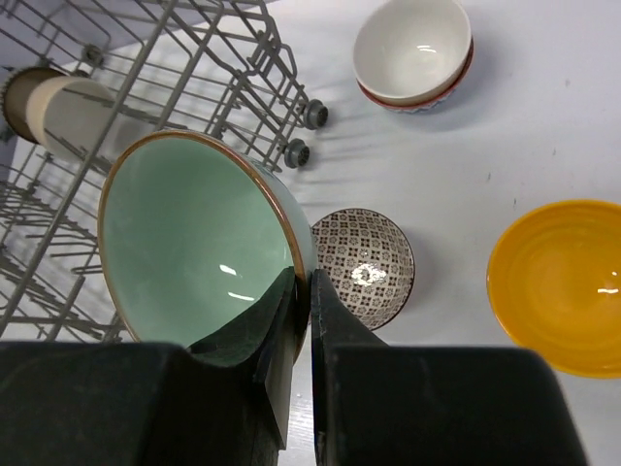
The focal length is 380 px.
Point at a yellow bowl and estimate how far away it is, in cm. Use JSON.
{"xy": [555, 262], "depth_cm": 31.3}
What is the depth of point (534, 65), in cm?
38.9
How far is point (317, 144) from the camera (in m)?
0.47
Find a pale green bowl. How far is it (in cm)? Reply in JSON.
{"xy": [199, 227], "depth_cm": 19.8}
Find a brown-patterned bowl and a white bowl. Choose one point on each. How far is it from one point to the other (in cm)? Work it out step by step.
Brown-patterned bowl: at (365, 251), depth ≈ 37.9 cm
White bowl: at (412, 44), depth ≈ 39.9 cm
Offset across the image ≈ 22.4 cm
Depth offset = 39.9 - 37.9 = 2.0 cm
Straight-line distance = √(offset across the image² + depth offset²) = √(22.4² + 2.0²) = 22.5 cm
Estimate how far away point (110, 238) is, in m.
0.19
